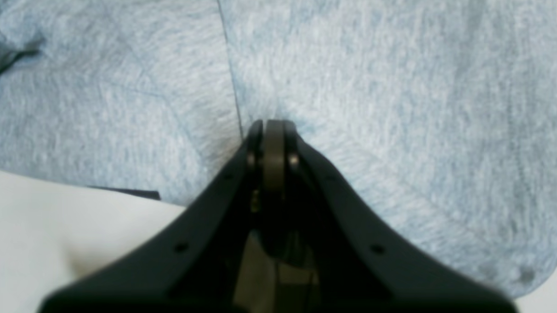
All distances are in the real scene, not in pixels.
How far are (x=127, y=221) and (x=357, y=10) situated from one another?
155 millimetres

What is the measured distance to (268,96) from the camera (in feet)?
0.394

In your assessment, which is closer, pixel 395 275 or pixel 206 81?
pixel 395 275

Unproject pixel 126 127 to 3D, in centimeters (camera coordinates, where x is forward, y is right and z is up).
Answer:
(12.0, -7.3, 1.4)

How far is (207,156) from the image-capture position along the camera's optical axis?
4.66 inches

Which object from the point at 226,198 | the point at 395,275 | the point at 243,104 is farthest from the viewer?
the point at 243,104

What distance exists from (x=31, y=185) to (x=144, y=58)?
0.285 feet

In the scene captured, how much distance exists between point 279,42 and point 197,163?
70 mm

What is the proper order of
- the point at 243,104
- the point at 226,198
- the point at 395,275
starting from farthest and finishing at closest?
the point at 243,104, the point at 226,198, the point at 395,275

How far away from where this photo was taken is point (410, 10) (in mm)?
127

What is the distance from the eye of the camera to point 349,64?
122mm

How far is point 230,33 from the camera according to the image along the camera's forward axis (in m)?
0.123

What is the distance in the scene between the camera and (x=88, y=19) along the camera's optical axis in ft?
0.413

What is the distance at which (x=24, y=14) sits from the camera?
4.88 inches

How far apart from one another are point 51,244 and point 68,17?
0.115 metres

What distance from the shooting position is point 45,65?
125mm

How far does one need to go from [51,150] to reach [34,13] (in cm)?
7.0

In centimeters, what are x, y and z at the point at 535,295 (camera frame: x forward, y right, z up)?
(11.1, 11.7, -6.3)

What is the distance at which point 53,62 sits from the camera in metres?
0.126

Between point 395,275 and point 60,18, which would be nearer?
point 395,275

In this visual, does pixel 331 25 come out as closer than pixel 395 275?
No

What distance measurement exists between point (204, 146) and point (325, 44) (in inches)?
3.01

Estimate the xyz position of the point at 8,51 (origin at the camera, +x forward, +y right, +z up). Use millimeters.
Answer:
(123, -135, 53)
